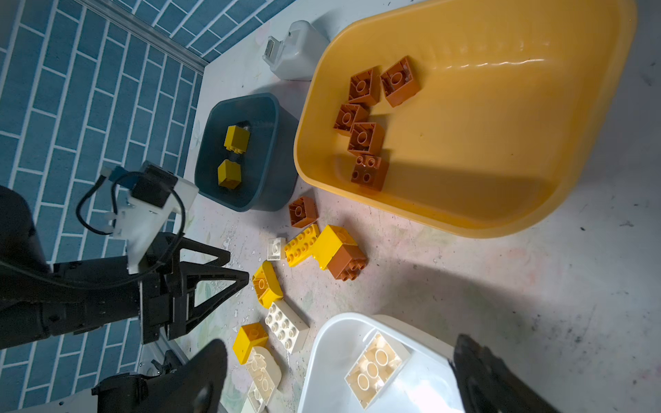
Question: When the brown lego near 398,79 is spotted after the yellow lego near 265,280 during a straight side-to-side glance across the photo, toward which side, left or right, is the glance moving?
Answer: Right

Question: If the robot visits the yellow lego near 265,280 first and then the brown lego near 398,79, which way does it travel between them, left or right?
Answer: Right

